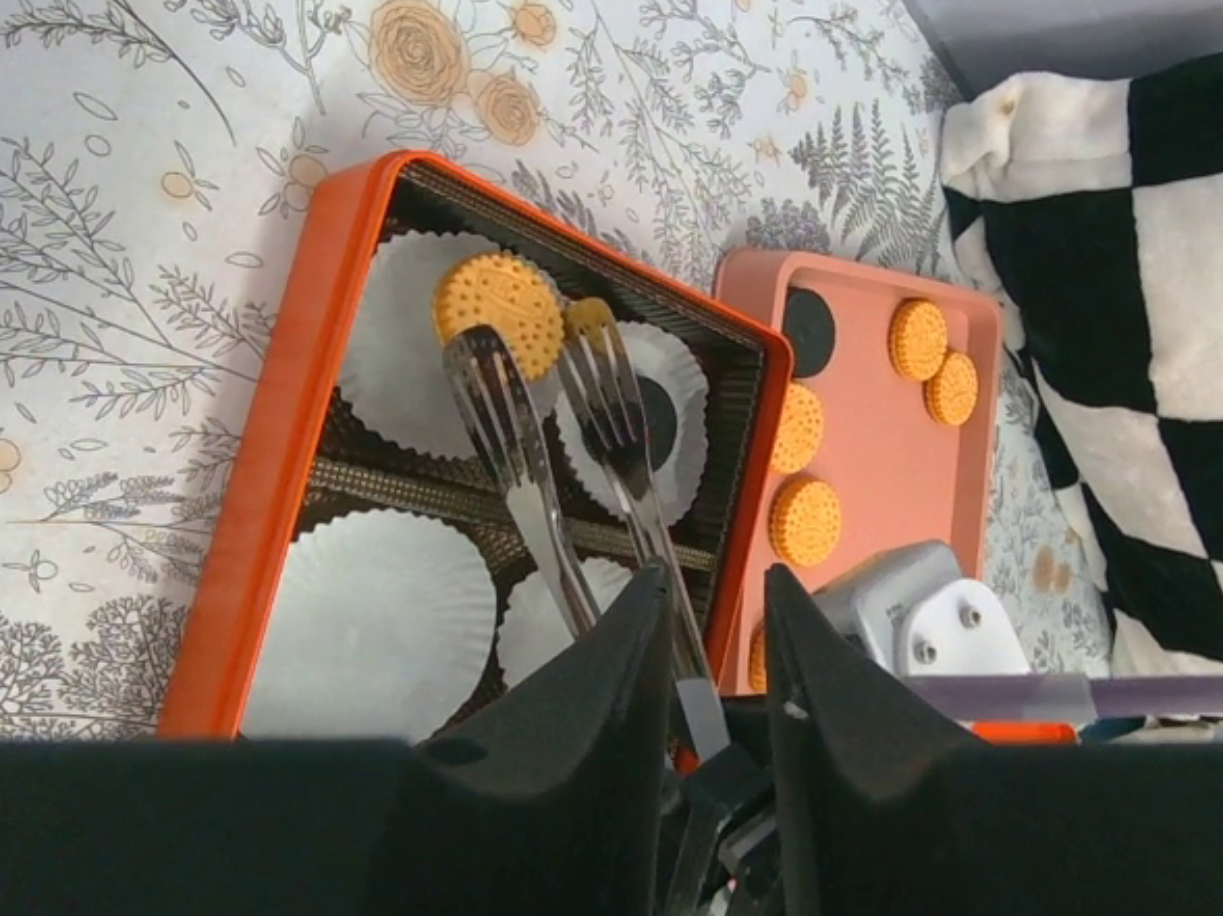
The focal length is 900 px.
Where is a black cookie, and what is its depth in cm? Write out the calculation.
Pixel: (810, 329)
Opposite edges: (798, 288), (820, 370)
Span in pixels = √((820 - 798)² + (370 - 288)²) = 85 px
Actual span ≈ 4.4 cm
Depth = focal length · actual span / span in pixels = 900 · 4.4 / 85 = 46.6 cm
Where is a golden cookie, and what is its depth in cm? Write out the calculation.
Pixel: (920, 329)
Opposite edges: (918, 300), (918, 379)
Span in pixels = 379 - 300 = 79 px
Actual span ≈ 4.7 cm
Depth = focal length · actual span / span in pixels = 900 · 4.7 / 79 = 53.5 cm
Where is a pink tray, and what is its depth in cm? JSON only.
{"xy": [902, 464], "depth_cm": 55.5}
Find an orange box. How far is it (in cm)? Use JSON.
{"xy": [322, 470], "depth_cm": 29.5}
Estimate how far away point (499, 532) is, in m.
0.35
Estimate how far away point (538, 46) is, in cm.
37.0
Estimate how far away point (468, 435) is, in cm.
33.3
